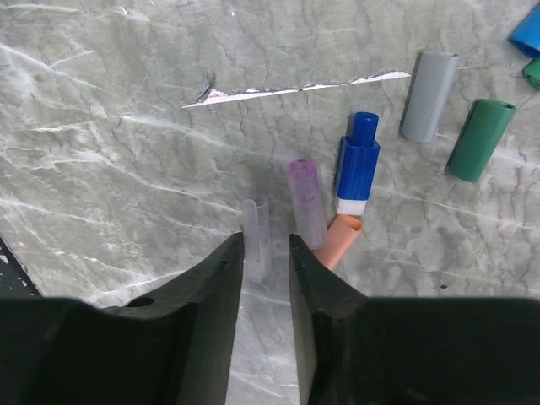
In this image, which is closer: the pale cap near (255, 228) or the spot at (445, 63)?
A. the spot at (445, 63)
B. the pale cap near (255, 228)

A. the spot at (445, 63)

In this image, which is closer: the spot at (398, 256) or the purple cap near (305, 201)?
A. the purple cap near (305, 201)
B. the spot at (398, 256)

A. the purple cap near (305, 201)

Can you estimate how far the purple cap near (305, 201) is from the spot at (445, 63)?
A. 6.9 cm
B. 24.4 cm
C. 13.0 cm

A. 6.9 cm

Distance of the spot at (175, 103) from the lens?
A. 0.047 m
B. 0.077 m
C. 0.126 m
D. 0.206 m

C. 0.126 m

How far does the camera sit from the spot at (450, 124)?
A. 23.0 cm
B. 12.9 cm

B. 12.9 cm

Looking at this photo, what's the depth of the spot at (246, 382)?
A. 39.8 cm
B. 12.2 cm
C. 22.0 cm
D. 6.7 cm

C. 22.0 cm

